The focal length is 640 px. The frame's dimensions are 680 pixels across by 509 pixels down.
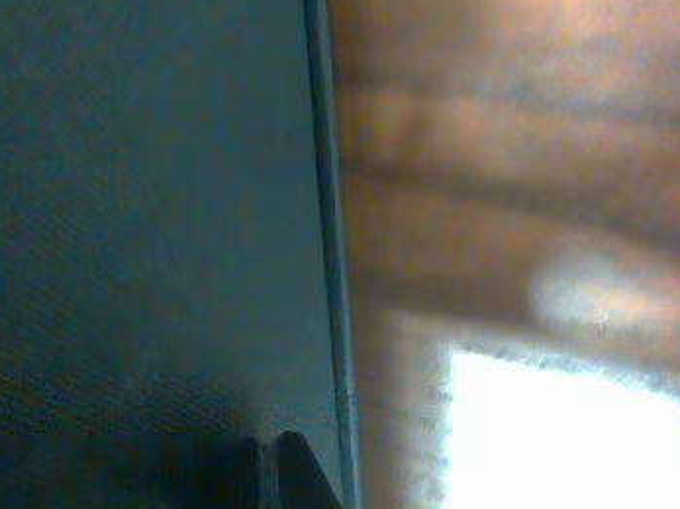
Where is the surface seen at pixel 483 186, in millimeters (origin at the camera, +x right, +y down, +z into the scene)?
(21, -10, 100)

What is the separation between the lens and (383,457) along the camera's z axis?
0.12 meters

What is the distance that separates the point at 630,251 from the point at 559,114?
0.02 m

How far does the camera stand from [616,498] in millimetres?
102

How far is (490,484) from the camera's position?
11.3 centimetres

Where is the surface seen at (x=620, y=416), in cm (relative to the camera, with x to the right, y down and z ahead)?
(4.0, 2.4, 9.9)

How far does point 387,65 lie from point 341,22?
0.01 meters

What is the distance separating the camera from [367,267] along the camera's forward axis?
0.11 metres

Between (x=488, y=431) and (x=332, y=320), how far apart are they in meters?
0.03

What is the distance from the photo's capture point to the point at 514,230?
0.325 feet

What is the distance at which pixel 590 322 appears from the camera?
3.83 inches

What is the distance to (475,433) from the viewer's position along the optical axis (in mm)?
112

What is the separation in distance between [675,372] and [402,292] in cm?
4.1

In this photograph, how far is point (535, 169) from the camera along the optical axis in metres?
0.10

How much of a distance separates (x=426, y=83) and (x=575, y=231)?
0.03 metres

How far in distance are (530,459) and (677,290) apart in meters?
0.04

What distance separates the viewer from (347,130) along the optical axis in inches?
4.25

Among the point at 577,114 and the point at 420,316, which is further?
the point at 420,316

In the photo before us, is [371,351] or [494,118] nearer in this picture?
[494,118]

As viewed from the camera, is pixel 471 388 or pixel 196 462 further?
pixel 471 388

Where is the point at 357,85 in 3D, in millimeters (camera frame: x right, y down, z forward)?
(3, -28, 105)
